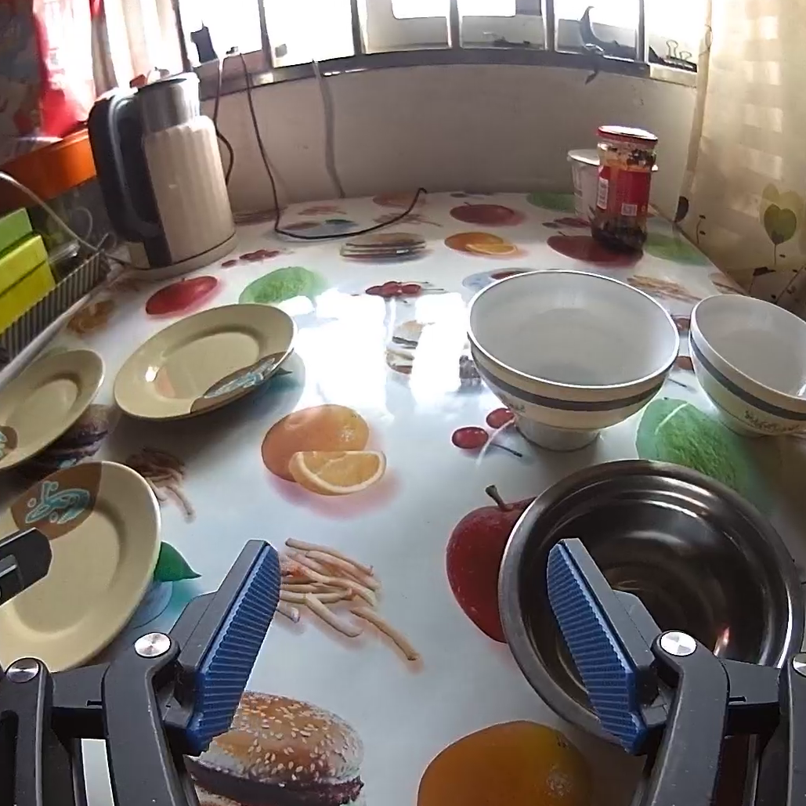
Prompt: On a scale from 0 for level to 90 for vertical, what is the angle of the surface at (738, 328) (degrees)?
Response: 42 degrees

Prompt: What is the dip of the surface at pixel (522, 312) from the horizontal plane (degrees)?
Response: 41 degrees

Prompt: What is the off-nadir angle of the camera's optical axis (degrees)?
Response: 50 degrees

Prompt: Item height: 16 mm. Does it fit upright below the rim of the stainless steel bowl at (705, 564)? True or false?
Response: true

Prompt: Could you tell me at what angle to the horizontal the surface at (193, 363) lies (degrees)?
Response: 2 degrees

